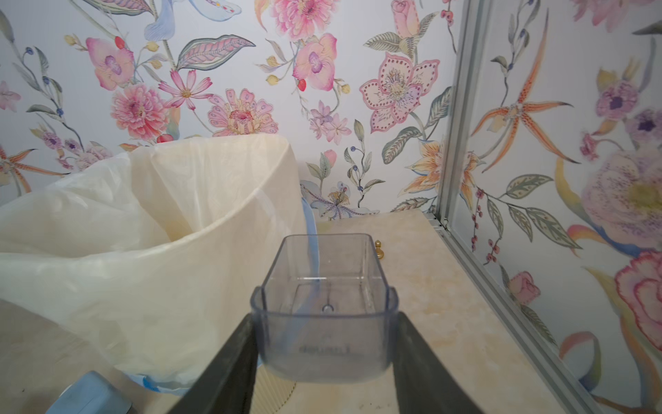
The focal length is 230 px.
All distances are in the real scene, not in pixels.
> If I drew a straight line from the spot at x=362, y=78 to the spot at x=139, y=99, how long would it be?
48.0 centimeters
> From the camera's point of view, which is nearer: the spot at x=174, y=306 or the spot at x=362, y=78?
the spot at x=174, y=306
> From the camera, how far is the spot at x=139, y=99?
49.2 centimeters
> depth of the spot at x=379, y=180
61.3 centimeters
